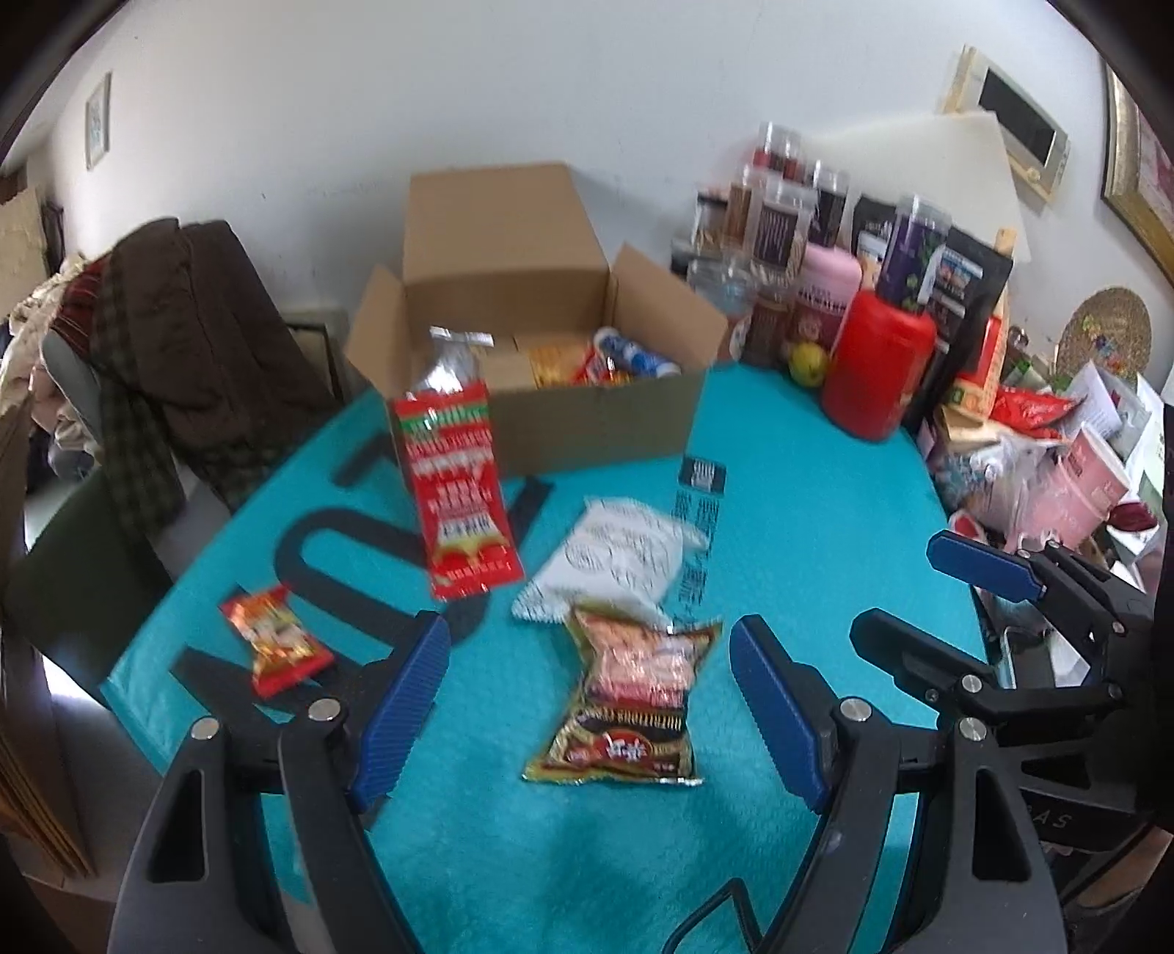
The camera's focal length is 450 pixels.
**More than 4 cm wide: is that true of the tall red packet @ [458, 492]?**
yes

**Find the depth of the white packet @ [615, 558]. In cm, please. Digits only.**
24.4

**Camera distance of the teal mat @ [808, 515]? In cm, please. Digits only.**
34.0

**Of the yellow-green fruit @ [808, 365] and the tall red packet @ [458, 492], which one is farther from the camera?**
yellow-green fruit

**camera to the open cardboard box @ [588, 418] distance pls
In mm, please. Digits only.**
312

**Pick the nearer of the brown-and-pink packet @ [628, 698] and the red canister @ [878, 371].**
brown-and-pink packet

